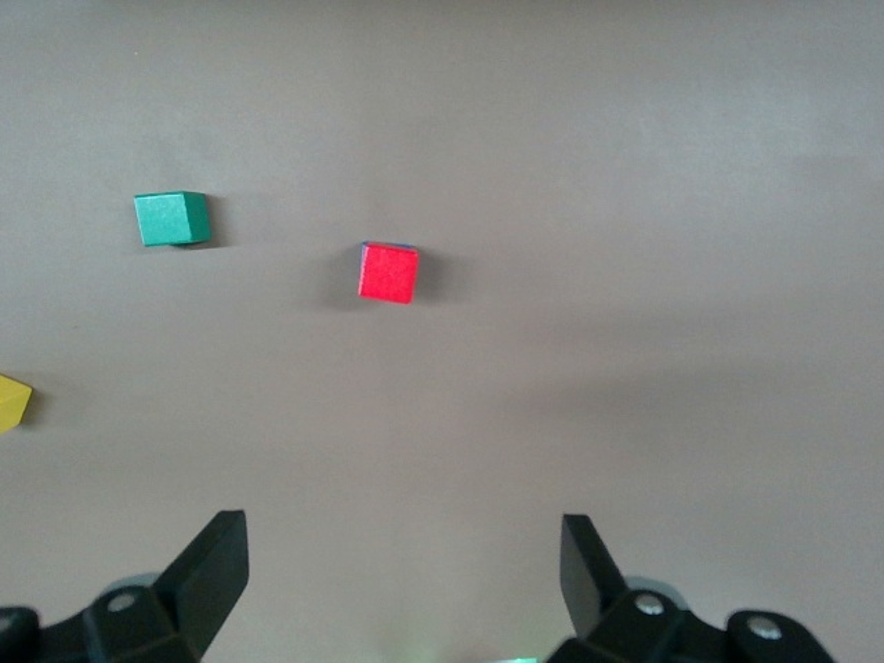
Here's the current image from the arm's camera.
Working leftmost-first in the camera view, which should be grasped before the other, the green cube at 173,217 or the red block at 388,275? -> the green cube
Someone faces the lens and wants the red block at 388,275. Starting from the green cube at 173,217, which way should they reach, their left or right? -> left
